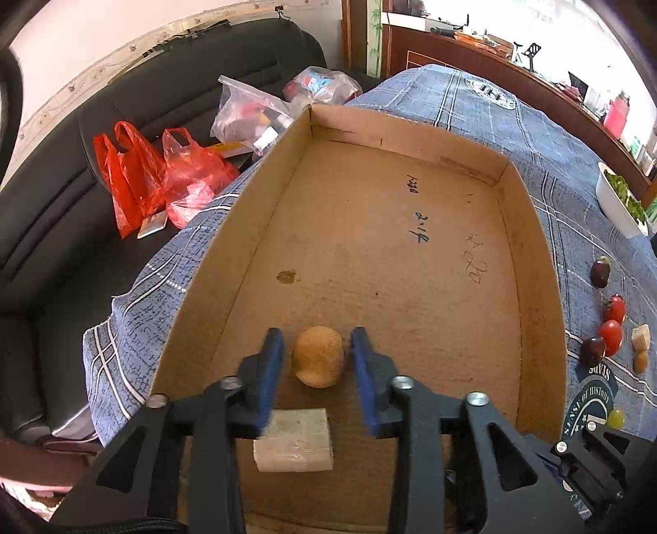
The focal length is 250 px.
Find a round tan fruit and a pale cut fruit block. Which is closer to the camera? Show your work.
Round tan fruit: pixel (318, 362), depth ≈ 10.3 cm
Pale cut fruit block: pixel (294, 440), depth ≈ 8.3 cm
Compare the depths: 8.3 < 10.3
Closer: pale cut fruit block
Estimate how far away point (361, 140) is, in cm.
21.7
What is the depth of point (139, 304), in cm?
14.3
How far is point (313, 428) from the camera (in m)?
0.087
